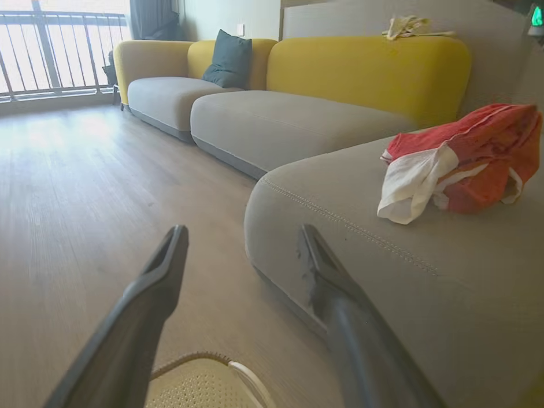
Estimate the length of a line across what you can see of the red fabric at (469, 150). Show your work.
Actual span ≈ 13.6 cm
Edges: (460, 120), (488, 206)
Apparent span = √((488 − 460)² + (206 − 120)²) = 90 px
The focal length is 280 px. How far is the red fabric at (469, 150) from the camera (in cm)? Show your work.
Distance from the camera = focal length × actual span / apparent span = 280 × 13.6 / 90 = 42.3 cm
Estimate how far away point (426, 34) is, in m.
1.214
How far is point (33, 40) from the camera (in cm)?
261.5
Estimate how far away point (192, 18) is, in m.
2.788
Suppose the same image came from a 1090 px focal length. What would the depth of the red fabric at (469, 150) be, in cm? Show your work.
Distance from the camera = focal length × actual span / apparent span = 1090 × 13.6 / 90 = 164.7 cm
